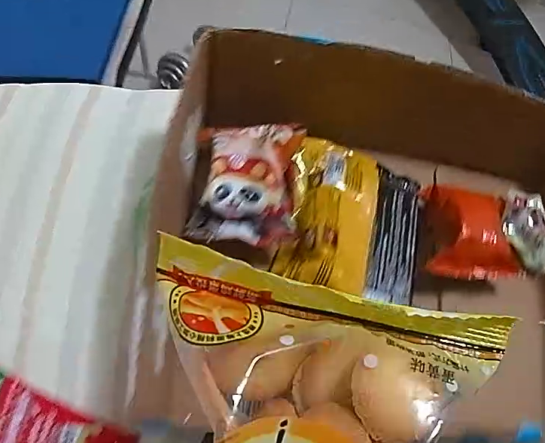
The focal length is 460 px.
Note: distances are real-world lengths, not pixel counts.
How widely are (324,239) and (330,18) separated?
1.384m

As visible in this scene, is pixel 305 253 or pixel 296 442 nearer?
pixel 296 442

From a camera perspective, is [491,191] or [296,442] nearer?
[296,442]

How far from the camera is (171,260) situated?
128 millimetres

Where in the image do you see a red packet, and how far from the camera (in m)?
(48, 436), 0.268 m

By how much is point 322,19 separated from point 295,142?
132.1 cm

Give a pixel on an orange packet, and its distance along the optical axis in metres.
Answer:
[466, 233], 0.312 metres

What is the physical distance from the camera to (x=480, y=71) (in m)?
1.464

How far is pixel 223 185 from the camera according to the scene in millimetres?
304

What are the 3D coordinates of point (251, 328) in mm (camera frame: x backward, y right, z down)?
(-119, -6, 28)

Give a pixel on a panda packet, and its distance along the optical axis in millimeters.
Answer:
[248,187], 302 millimeters

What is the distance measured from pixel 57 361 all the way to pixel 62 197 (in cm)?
12.7

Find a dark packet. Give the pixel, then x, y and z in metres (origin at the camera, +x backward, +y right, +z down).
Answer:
(394,240), at (-0.319, 0.086, 0.012)

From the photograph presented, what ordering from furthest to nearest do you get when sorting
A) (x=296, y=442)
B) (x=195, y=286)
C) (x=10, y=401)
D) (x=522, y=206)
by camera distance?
1. (x=522, y=206)
2. (x=10, y=401)
3. (x=195, y=286)
4. (x=296, y=442)

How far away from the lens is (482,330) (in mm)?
106

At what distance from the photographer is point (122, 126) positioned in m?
0.373

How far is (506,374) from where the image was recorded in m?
0.315

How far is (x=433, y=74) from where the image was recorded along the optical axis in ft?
0.979

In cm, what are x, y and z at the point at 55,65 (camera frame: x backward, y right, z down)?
(-67.7, -35.5, -27.2)

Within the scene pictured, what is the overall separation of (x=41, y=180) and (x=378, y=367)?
33.1cm

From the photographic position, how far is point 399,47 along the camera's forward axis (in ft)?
4.770

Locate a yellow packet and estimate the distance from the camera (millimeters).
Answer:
(334, 203), 315 millimeters
